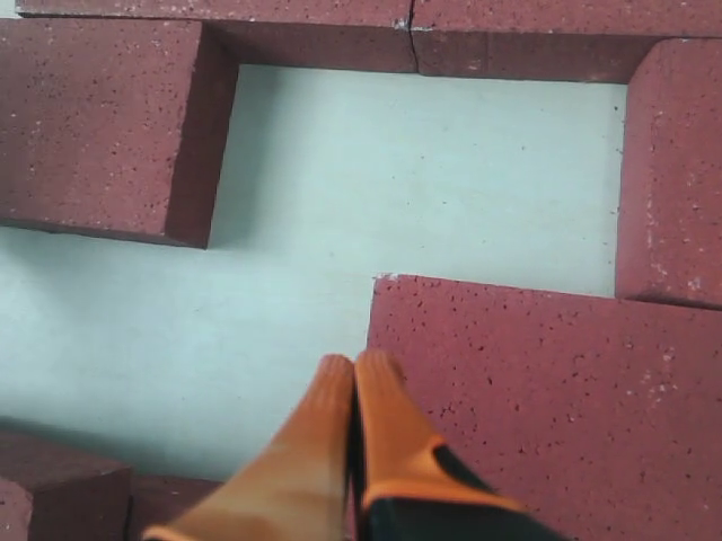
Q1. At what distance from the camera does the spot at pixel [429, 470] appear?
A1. about 7.4 centimetres

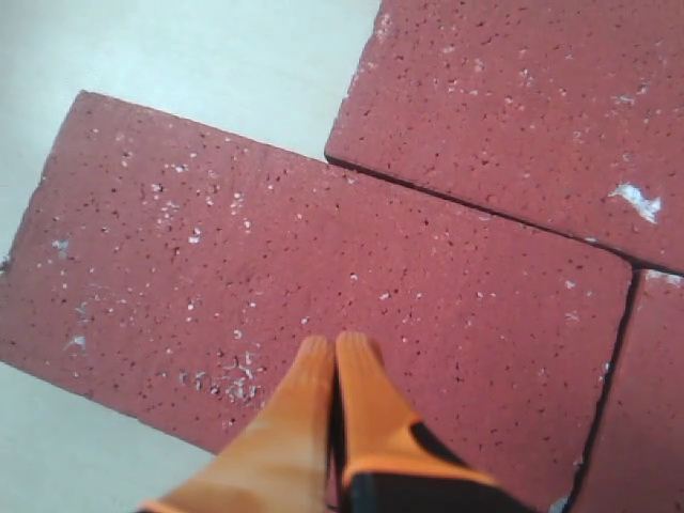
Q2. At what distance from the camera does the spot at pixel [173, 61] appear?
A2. about 28.0 centimetres

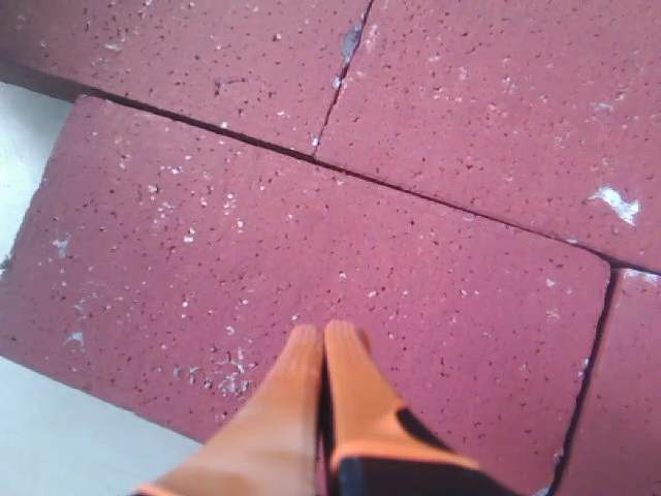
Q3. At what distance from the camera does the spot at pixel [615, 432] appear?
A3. about 17.9 centimetres

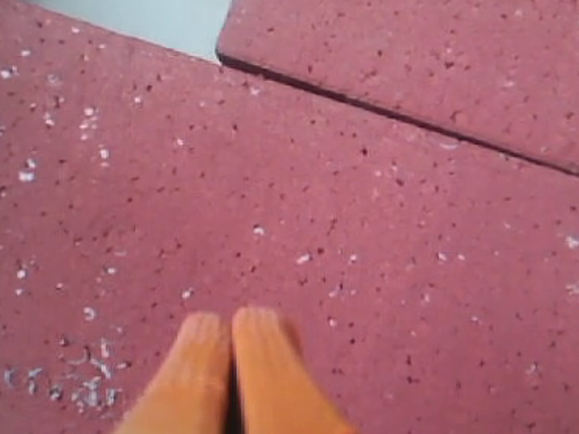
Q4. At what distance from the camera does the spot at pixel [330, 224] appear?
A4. about 20.1 centimetres

